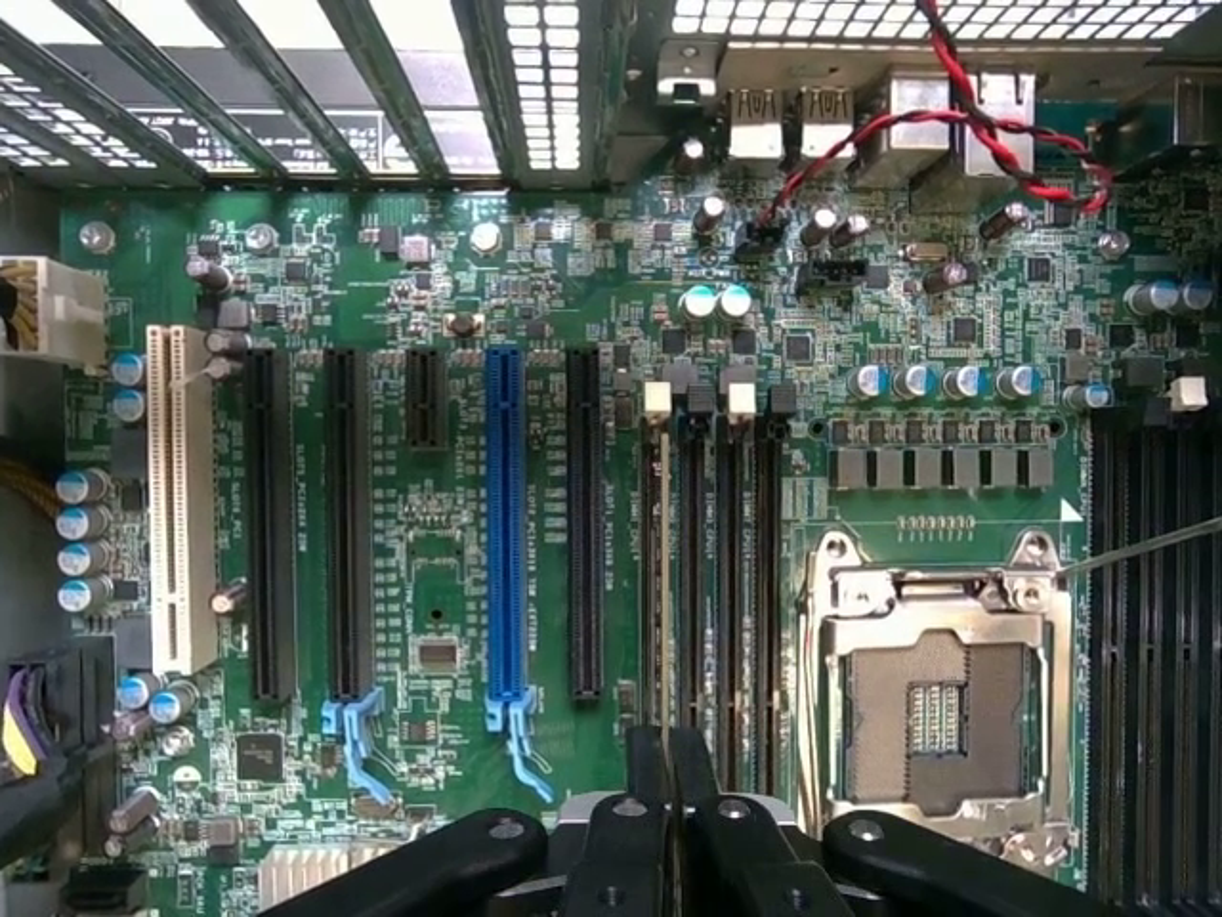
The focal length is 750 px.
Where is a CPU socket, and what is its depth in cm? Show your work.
Pixel: (936, 669)
Edge pixels: (798, 703), (1069, 700)
Size in pixels = √((1069 - 798)² + (703 - 700)²) = 271 px
True size ≈ 7.7 cm
Distance from the camera = focal length × true size / size in pixels = 750 × 7.7 / 271 = 21.3 cm
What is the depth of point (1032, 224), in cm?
20.5
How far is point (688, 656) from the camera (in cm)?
20.2
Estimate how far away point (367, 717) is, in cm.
19.9
